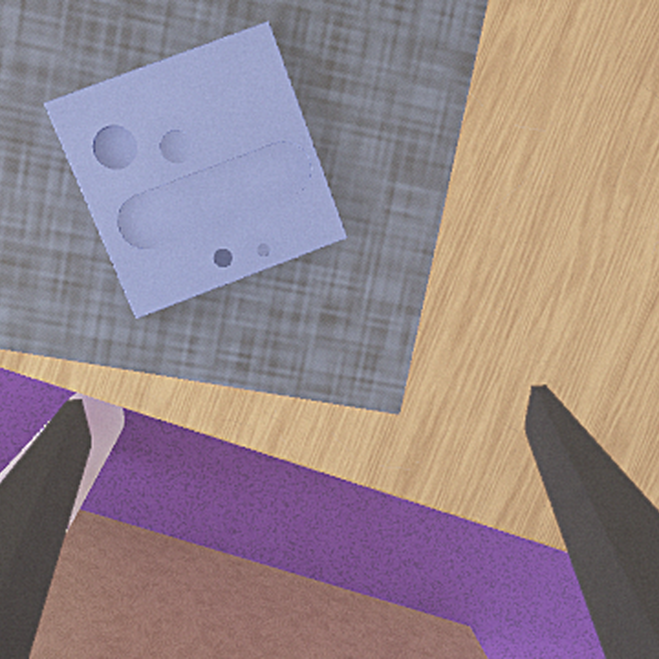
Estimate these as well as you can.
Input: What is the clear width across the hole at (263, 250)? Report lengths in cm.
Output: 0.8
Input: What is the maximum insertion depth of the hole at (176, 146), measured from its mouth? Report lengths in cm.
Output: 0.3
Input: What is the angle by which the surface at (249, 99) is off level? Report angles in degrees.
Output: 0
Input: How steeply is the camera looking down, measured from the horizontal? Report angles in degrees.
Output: 79
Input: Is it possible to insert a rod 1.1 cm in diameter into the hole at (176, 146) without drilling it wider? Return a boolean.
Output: true
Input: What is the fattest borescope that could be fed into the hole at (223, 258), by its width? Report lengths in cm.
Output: 1.2
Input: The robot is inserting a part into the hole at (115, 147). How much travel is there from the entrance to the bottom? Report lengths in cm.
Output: 0.5
